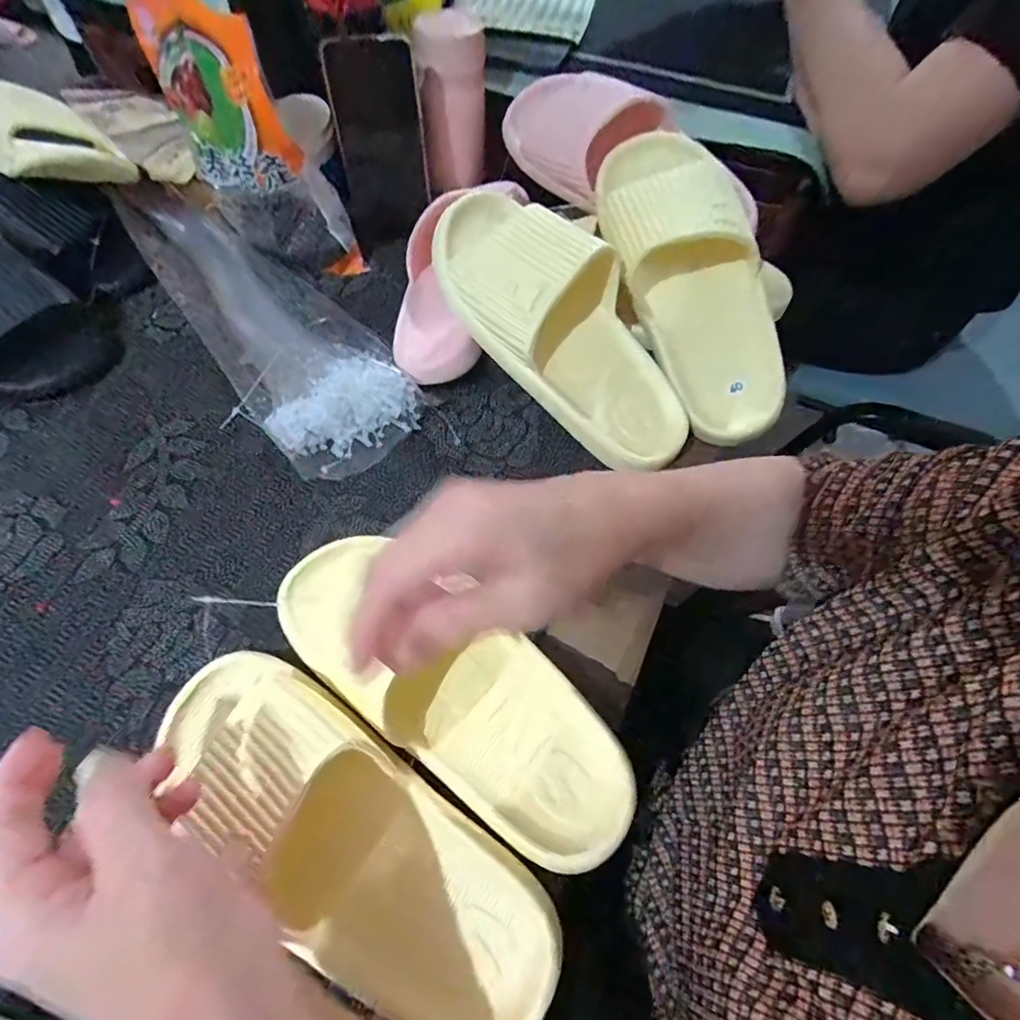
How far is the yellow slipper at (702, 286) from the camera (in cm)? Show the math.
Opposite edges: (638, 135), (767, 430)
Physical size across the view: about 25.9 cm
Size in pixels = sqrt((767 - 638)^2 + (430 - 135)^2) = 322 px
Focal length: about 540 px
Distance = focal length * physical size / size in pixels = 540 * 25.9 / 322 = 43.4 cm
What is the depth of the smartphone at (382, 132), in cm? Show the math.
Opposite edges: (362, 35), (398, 240)
Physical size across the view: about 19.5 cm
Size in pixels = sqrt((398 - 362)^2 + (240 - 35)^2) = 208 px
Distance = focal length * physical size / size in pixels = 540 * 19.5 / 208 = 50.6 cm
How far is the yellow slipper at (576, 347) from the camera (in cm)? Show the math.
Opposite edges: (448, 206), (685, 444)
Physical size across the view: about 26.1 cm
Size in pixels = sqrt((685 - 448)^2 + (444 - 206)^2) = 336 px
Distance = focal length * physical size / size in pixels = 540 * 26.1 / 336 = 41.9 cm
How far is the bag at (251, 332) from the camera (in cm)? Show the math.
Opposite edges: (119, 188), (382, 460)
Physical size across the view: about 34.3 cm
Size in pixels = sqrt((382 - 119)^2 + (460 - 188)^2) = 378 px
Distance = focal length * physical size / size in pixels = 540 * 34.3 / 378 = 49.0 cm
